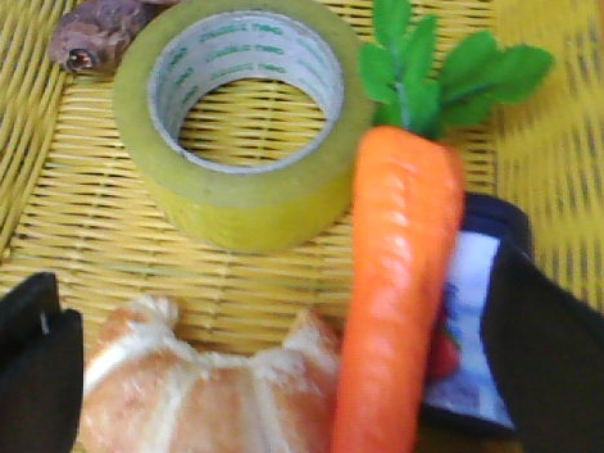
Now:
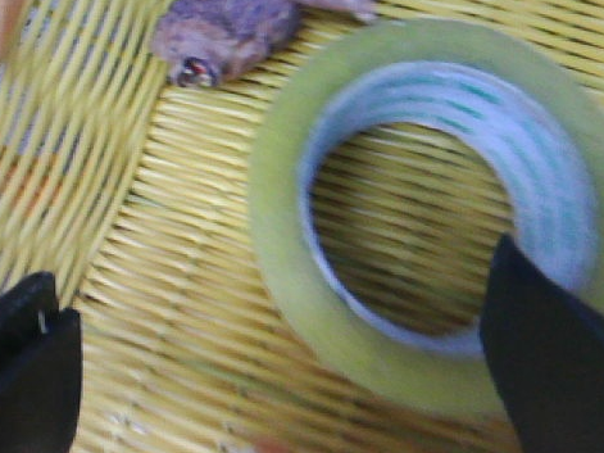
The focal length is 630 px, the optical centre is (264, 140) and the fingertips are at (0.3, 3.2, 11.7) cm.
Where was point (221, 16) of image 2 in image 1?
[93, 18]
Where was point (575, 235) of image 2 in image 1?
[338, 94]
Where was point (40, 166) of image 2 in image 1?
out of view
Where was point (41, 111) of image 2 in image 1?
out of view
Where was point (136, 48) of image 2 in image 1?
[39, 58]
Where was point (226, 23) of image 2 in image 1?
[97, 22]
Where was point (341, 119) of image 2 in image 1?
[180, 61]
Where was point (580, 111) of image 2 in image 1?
[327, 21]
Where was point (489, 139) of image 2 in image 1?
[294, 69]
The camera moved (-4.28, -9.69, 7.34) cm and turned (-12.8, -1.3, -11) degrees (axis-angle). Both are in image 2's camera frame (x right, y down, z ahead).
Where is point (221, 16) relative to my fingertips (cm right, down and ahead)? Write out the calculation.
In image 1: (93, 18)
Lens distortion: small
Corrected for the turn = (93, 18) rotated by (12.8, 1.3, 11) degrees = (138, -168)
Shift in y = -168 - 16 = -184 px
Pixels from centre = -168 - 140 = -308 px
Depth = (focal length * move down - pixels from centre * move ahead) / shift = (630 * (-9.69) - (-308) * 7.34) / (-184) = (-6104.7 - (-2260.72)) / (-184) = -3843.98 / (-184) = 20.9 cm
Right of the camera = (x - centre x) * depth / focal length = (221 - 264) * 20.9 / 630 = -1.4 cm
Down from the camera = (y - centre y) * depth / focal length = (16 - 140) * 20.9 / 630 = -4.1 cm
From the fingertips = (right, down, depth) - fingertips = (-1.4, -4.1, 20.9) - (0.3, 3.2, 11.7) = (-1.7, -7.3, 9.2) cm
Between the fingers? no
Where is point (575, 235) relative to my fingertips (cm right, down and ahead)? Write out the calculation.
In image 1: (338, 94)
Lens distortion: small
Corrected for the turn = (338, 94) rotated by (12.8, 1.3, 11) degrees = (377, -34)
Shift in y = -34 - 235 = -269 px
Pixels from centre = -34 - 140 = -174 px
Depth = (focal length * move down - pixels from centre * move ahead) / shift = (630 * (-9.69) - (-174) * 7.34) / (-269) = (-6104.7 - (-1277.16)) / (-269) = -4827.54 / (-269) = 17.9 cm
Right of the camera = (x - centre x) * depth / focal length = (575 - 264) * 17.9 / 630 = 8.8 cm
Down from the camera = (y - centre y) * depth / focal length = (235 - 140) * 17.9 / 630 = 2.7 cm
From the fingertips = (right, down, depth) - fingertips = (8.8, 2.7, 17.9) - (0.3, 3.2, 11.7) = (8.5, -0.5, 6.2) cm
Between the fingers? no
